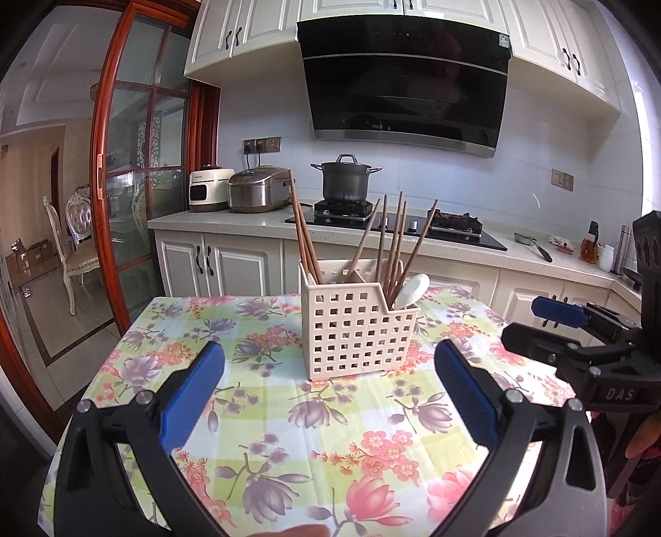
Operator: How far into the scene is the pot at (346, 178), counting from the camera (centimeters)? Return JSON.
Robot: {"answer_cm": 94.8}
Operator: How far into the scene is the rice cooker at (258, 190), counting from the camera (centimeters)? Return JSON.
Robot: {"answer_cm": 107.3}
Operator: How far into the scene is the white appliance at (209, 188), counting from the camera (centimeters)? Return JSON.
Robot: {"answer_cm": 113.7}
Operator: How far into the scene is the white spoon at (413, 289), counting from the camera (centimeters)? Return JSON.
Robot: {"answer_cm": 33.2}
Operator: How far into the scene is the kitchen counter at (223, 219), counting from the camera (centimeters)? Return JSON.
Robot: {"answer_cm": 98.5}
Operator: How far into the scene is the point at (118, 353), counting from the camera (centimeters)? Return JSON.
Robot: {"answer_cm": 31.4}
